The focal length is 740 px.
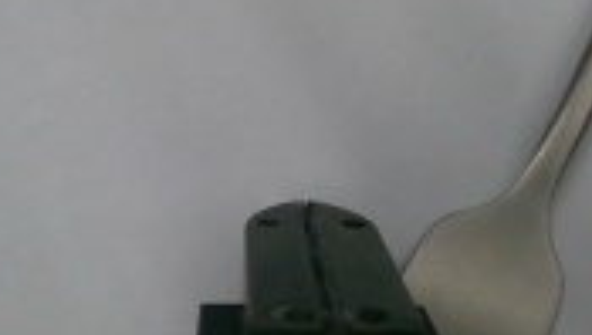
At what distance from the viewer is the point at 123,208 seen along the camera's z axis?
11.8 centimetres

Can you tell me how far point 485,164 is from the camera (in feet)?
0.393

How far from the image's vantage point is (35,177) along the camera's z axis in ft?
0.391

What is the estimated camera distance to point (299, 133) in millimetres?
121

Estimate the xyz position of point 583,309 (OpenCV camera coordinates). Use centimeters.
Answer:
(4.3, 2.1, 11.3)

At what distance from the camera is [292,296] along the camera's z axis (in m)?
0.079

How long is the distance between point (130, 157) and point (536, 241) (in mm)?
65

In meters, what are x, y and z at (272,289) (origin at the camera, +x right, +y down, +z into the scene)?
(-0.003, 0.013, 0.080)

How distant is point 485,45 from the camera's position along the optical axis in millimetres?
126

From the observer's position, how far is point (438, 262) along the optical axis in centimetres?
11.4

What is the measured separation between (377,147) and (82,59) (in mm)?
52

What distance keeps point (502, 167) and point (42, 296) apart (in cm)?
7.6

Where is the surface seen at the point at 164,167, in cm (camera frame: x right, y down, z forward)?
(-2.2, 0.0, 12.0)

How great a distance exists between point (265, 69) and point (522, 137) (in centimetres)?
4.3

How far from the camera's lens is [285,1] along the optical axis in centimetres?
12.8

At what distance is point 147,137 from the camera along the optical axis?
0.121 m

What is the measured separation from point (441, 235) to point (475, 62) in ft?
0.099
